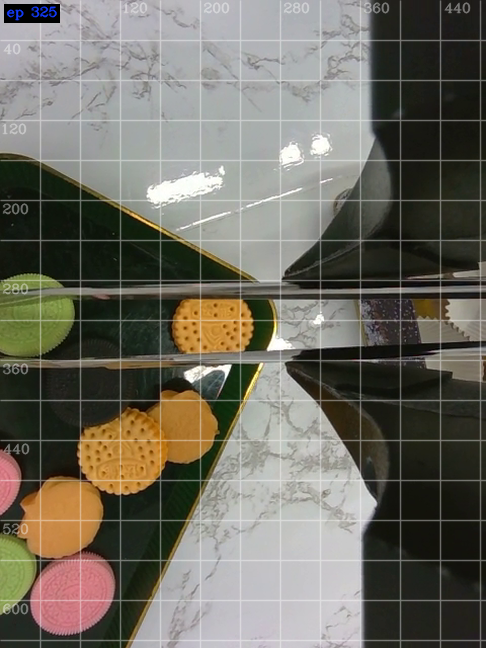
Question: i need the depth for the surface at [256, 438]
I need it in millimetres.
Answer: 261 millimeters

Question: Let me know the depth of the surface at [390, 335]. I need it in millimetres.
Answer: 248 millimeters

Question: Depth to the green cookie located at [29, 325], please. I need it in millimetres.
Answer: 197 millimeters

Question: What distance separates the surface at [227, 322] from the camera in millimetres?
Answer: 234 millimeters

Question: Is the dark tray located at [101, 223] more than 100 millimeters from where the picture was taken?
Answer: yes

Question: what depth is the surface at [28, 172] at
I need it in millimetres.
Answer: 198 millimeters

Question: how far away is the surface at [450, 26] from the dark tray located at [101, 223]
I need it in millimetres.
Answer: 214 millimeters

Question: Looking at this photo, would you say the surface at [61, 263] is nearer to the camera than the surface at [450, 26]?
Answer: no

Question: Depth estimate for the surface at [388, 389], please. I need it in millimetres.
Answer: 81 millimeters

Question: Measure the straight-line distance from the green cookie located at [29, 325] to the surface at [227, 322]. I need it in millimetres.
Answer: 104 millimeters

